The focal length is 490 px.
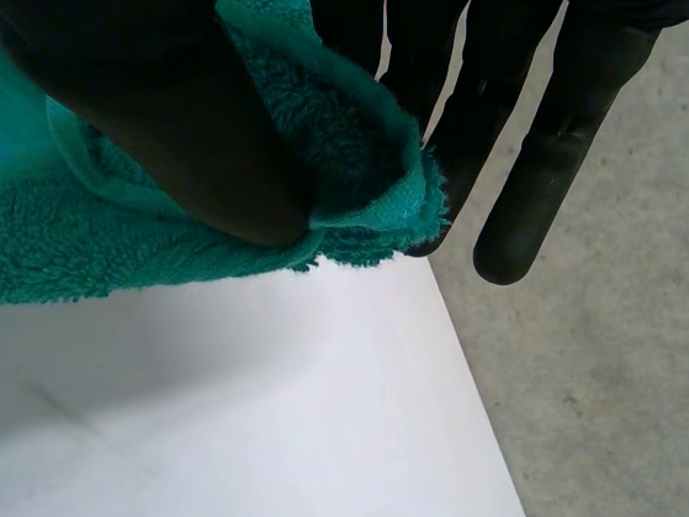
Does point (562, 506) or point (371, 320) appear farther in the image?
point (562, 506)

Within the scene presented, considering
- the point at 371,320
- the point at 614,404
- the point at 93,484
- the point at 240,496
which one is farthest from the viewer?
the point at 614,404

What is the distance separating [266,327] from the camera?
1.110ft

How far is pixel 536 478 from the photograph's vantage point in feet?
1.970

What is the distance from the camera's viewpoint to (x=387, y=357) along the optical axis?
0.462 meters

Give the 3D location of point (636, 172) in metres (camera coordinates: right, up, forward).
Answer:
(0.324, 0.096, 0.530)

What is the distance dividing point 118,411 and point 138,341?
0.038m

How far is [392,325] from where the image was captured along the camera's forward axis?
49.5 centimetres

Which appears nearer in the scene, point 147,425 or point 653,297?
point 147,425

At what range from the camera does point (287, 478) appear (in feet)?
0.983

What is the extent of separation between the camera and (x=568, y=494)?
58.1 cm

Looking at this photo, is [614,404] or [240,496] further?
[614,404]

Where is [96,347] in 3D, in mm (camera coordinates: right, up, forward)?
(-120, -43, 236)

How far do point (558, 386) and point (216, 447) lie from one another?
46.1cm

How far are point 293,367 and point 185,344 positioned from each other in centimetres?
9.2

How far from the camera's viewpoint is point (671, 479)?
0.525 meters

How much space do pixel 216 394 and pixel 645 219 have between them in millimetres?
492

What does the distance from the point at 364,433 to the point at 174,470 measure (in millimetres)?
177

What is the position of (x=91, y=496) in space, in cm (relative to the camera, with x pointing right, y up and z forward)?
(-10.9, -10.2, 20.7)

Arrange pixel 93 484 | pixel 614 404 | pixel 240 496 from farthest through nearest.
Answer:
pixel 614 404 → pixel 240 496 → pixel 93 484

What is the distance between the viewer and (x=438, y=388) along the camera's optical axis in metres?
0.531

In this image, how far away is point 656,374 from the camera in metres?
0.528

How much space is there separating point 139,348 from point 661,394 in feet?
1.790
